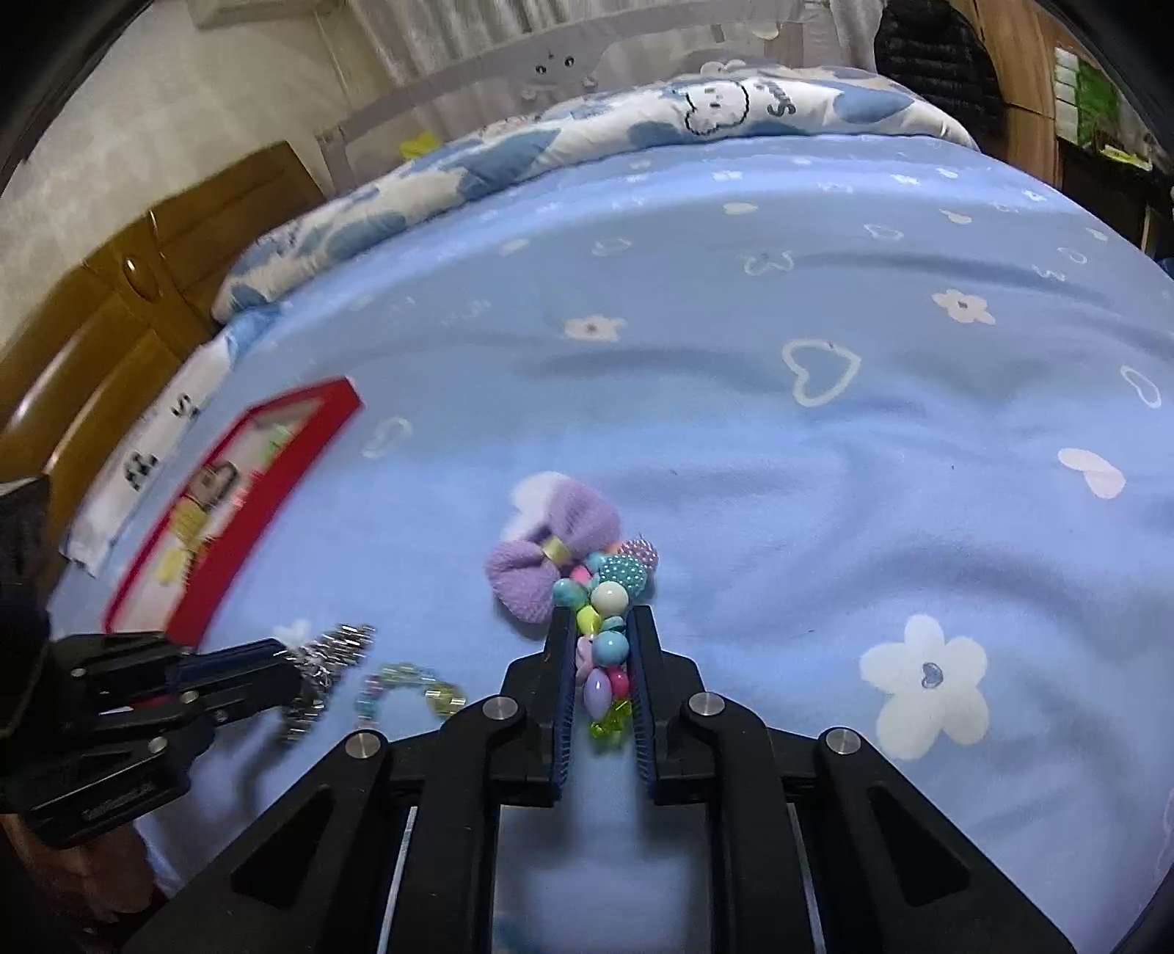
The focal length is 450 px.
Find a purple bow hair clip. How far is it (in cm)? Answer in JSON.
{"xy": [580, 525], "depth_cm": 14.9}
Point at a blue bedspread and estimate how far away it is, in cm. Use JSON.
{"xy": [870, 379], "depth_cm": 17.0}
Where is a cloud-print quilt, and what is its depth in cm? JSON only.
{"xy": [368, 220], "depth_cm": 77.7}
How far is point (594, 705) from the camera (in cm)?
10.4
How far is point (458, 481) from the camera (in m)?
0.21
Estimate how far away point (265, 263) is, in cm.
85.4
